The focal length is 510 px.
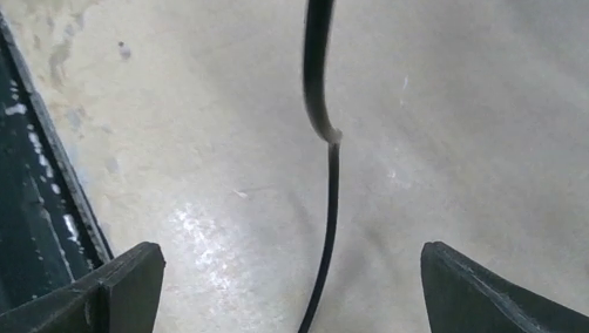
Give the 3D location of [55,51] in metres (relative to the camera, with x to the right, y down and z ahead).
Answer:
(-0.125, -0.060, 0.270)

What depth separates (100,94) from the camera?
9.96 inches

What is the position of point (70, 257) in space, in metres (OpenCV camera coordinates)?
(-0.100, 0.041, 0.225)

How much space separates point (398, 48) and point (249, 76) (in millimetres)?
66

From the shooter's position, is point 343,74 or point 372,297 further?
point 343,74

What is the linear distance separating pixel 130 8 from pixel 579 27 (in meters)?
0.205

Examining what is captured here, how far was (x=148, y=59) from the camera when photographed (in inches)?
9.87

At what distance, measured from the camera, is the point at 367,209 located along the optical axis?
0.654ft

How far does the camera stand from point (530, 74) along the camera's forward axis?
19.8 centimetres

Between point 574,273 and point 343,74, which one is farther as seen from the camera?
point 343,74

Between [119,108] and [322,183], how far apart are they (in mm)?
109

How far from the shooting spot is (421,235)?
191 mm

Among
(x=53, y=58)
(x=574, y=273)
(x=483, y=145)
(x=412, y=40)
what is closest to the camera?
(x=574, y=273)

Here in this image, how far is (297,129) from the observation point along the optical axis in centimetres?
21.8

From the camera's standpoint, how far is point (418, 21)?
0.218m

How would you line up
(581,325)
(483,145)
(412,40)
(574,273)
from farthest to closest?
(412,40) > (483,145) > (574,273) > (581,325)

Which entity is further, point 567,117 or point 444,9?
point 444,9

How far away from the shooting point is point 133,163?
0.236 meters

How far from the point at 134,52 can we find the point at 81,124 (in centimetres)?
4.4

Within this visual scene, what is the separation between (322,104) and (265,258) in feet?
0.221

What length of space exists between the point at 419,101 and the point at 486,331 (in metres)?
0.125

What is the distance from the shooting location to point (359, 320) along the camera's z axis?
0.615 feet

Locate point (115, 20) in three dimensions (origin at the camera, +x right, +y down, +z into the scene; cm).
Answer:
(-9.1, -7.4, 26.4)
